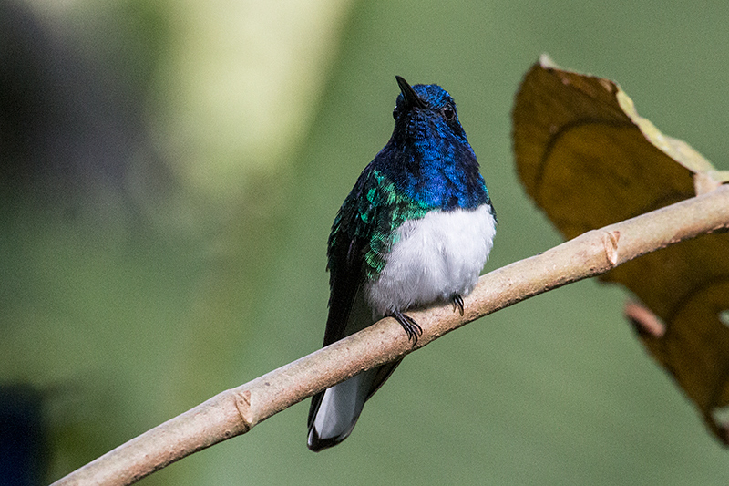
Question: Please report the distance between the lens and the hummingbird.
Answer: Roughly 0.241 m.

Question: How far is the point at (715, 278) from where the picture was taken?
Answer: Roughly 0.275 m.

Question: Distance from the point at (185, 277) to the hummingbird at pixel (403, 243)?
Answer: Roughly 0.059 m.

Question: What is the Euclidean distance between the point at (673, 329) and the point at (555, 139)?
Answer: Roughly 0.069 m.

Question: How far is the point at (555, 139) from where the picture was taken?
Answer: Roughly 0.260 m.

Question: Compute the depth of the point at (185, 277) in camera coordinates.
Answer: Roughly 0.260 m.

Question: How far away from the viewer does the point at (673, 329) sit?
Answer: Roughly 0.286 m.

